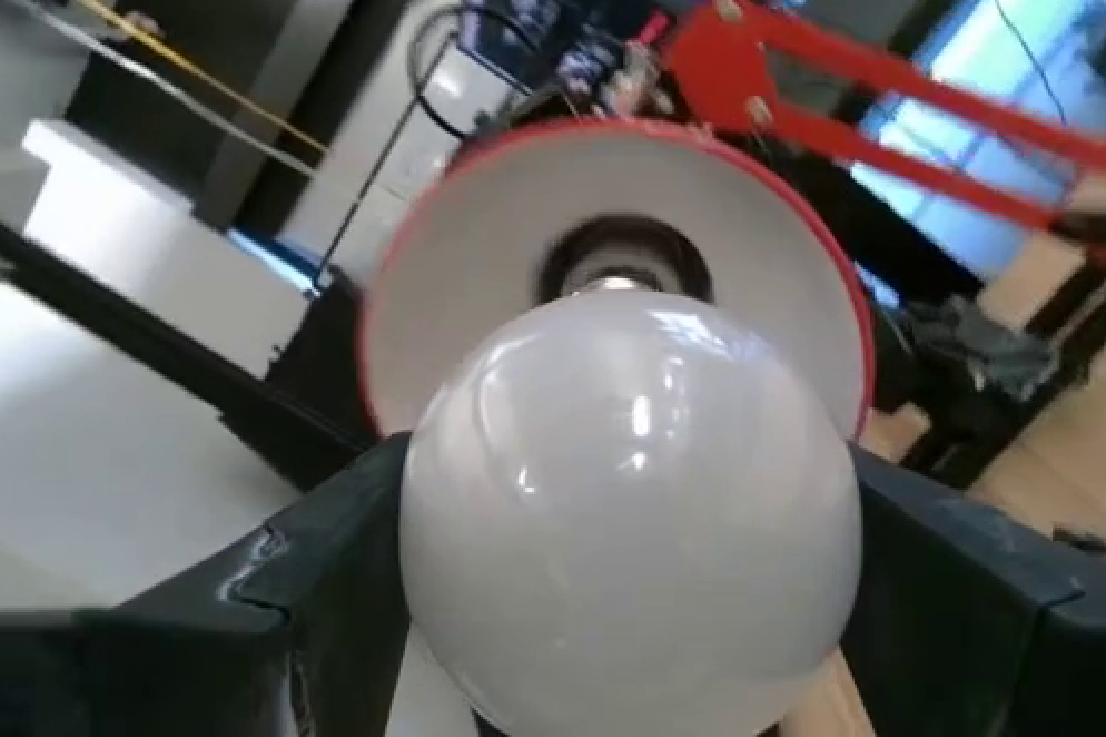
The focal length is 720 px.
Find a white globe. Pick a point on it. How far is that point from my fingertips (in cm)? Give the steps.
Where the fingertips would meet: at (617, 463), depth ≈ 10.9 cm
White globe: at (630, 504), depth ≈ 7.6 cm
Ahead = object depth - fingertip depth = 7.6 - 10.9 = -3.3 cm
Right of the fingertips ≈ -0.2 cm
Down from the fingertips ≈ -0.1 cm
Total distance = √(ahead² + right² + down²) = √((-3.3)² + (-0.2)² + (-0.1)²) = 3.3 cm
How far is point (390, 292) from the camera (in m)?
0.207
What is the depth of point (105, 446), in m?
2.969
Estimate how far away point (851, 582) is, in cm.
8.1
